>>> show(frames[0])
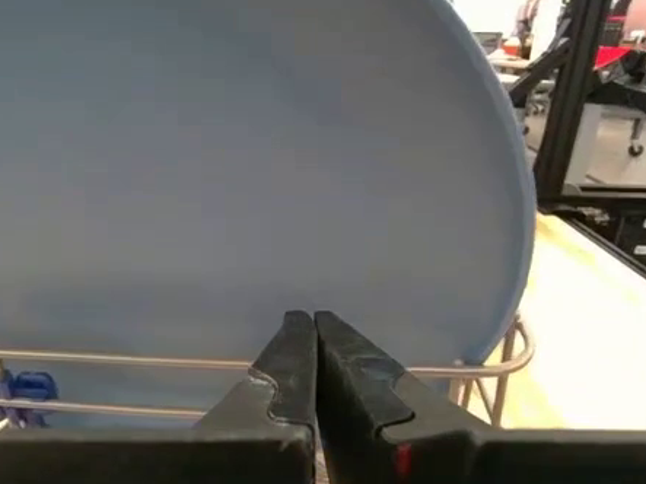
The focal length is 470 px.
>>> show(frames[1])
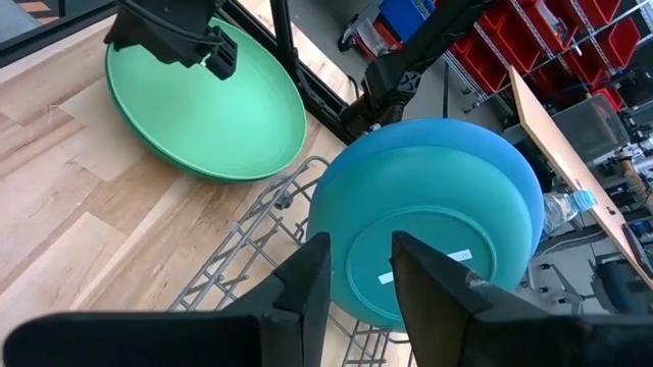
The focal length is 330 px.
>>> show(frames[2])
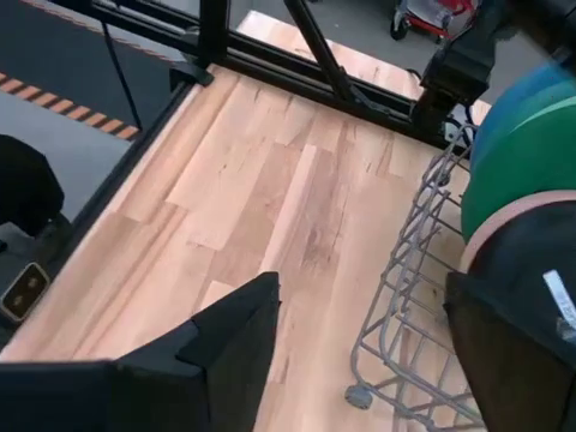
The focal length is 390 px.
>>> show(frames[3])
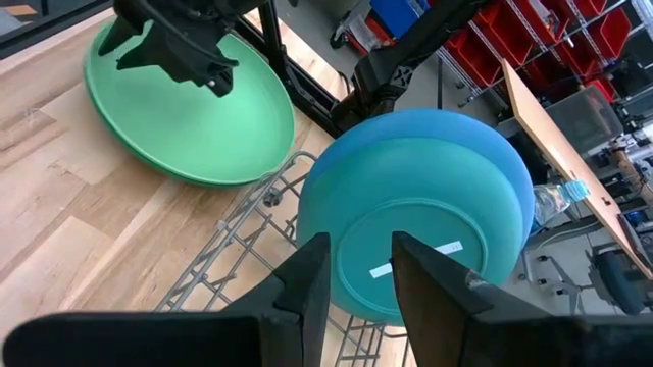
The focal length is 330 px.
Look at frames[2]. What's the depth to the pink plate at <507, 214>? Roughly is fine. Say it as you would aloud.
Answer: Thirty-seven centimetres
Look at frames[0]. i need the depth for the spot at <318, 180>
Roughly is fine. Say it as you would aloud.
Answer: Thirteen centimetres
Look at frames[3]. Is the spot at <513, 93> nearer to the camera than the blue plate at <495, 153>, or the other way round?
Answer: The blue plate at <495, 153>
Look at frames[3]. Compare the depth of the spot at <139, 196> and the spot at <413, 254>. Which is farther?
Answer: The spot at <139, 196>
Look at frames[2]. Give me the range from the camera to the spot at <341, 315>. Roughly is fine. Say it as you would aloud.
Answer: Forty-three centimetres
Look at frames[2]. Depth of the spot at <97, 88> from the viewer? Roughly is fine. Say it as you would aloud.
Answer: One hundred sixty-two centimetres
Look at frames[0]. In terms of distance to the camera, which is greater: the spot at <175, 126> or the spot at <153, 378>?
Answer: The spot at <153, 378>
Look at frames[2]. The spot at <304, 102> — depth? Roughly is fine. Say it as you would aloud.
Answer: Sixty-two centimetres
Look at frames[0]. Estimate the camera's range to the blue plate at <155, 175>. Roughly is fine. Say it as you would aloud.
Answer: Thirteen centimetres
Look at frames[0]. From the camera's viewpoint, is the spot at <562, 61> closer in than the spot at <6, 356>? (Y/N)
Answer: N
